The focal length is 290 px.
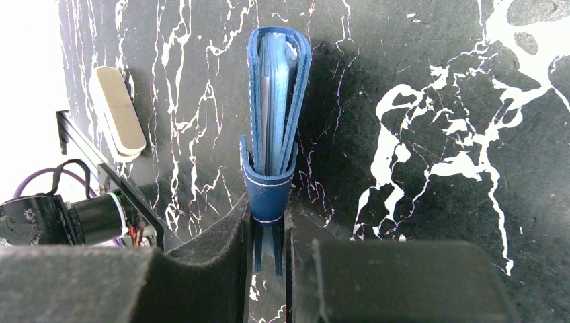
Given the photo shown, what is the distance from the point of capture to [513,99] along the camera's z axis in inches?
4.16

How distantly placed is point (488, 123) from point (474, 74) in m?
0.020

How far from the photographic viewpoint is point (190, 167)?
27.1cm

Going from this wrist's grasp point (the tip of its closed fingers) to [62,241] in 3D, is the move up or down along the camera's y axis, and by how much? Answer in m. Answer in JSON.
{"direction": "down", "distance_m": 0.070}

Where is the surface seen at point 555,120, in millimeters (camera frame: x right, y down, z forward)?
(93, -15, 99)

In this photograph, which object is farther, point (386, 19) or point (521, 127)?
point (386, 19)

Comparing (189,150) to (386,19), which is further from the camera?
(189,150)

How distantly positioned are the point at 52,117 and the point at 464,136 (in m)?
0.690

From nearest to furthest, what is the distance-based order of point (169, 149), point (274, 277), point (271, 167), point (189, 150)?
point (271, 167) → point (274, 277) → point (189, 150) → point (169, 149)

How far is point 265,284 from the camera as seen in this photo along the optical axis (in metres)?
0.229

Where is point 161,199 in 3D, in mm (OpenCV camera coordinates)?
(-140, 40, 329)

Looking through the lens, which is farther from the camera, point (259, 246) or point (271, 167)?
point (259, 246)

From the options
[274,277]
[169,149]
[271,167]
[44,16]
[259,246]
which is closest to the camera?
[271,167]

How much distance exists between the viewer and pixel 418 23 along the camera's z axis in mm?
121

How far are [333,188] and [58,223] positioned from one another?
33.7 cm

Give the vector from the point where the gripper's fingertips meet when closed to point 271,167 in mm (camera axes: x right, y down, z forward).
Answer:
(3, -16, -44)

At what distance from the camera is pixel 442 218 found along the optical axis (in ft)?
0.428

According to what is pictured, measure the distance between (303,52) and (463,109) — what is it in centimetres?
6.9

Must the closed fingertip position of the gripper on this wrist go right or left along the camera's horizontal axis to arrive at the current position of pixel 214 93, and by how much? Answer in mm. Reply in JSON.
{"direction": "left", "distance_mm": 47}

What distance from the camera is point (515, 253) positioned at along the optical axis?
0.376 feet

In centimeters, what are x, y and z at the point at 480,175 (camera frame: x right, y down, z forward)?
(7.9, 0.4, 11.7)

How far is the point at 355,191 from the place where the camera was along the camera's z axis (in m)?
0.158

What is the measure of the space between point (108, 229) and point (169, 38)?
26.2 cm

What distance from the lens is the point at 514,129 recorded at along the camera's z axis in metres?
0.107

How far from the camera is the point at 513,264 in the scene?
0.379 ft

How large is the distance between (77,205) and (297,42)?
0.382 m

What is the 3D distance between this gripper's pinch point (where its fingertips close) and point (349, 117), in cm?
5.9
